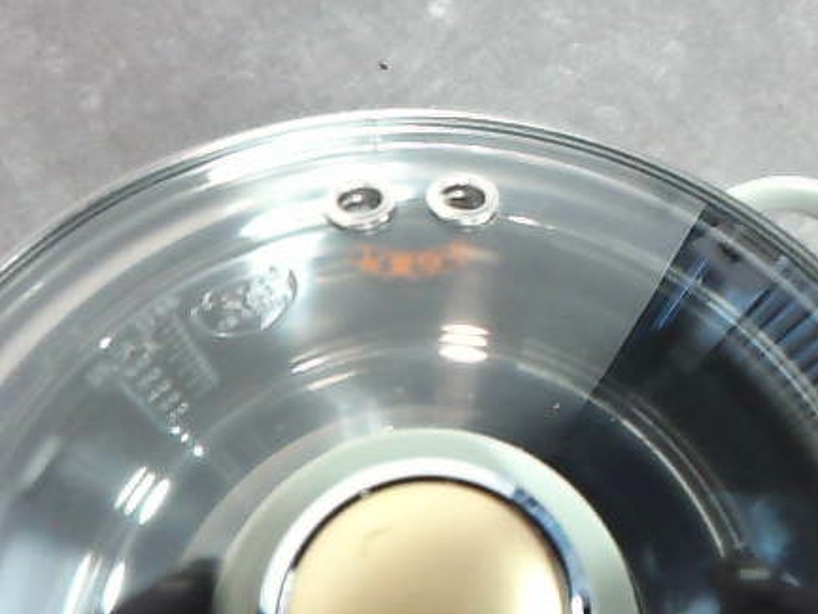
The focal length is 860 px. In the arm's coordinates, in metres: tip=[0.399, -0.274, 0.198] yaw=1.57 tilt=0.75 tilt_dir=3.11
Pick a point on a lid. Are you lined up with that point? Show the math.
Lid: pixel (418, 331)
Where the gripper would land if lowered vertically: (467, 580)
Offset right in the image: about -0.011 m
Offset up in the image: about 0.076 m
Image right, in the arm's axes = (cos(yaw), sin(yaw)) = (cos(1.57), sin(1.57)) = (0.001, 1.000)
Image up, in the arm's axes = (-sin(yaw), cos(yaw)) = (-1.000, 0.001)
Move = offset right * image right + offset up * image up = -0.011 * (0.001, 1.000) + 0.076 * (-1.000, 0.001) = (-0.076, -0.011) m
Goal = tip + move = (0.399, -0.274) + (-0.076, -0.011) = (0.323, -0.285) m
Length of the move = sqrt((-0.076)^2 + (-0.011)^2) = 0.077 m
Lined up (within 0.02 m)? 0.077 >= 0.02, so no
